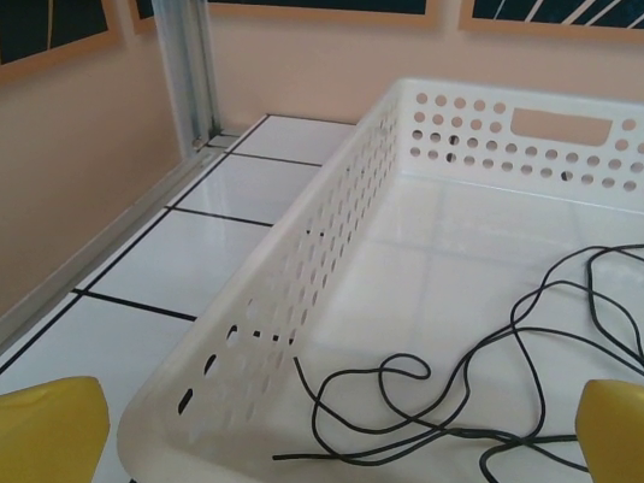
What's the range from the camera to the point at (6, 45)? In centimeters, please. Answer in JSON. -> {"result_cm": 31}
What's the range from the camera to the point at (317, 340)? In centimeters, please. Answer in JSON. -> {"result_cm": 26}
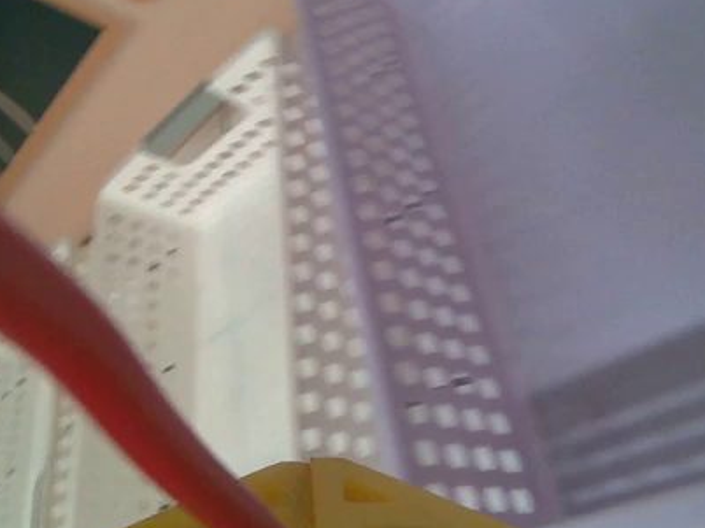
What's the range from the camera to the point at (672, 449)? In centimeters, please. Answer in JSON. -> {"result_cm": 25}
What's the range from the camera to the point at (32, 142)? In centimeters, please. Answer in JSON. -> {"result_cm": 58}
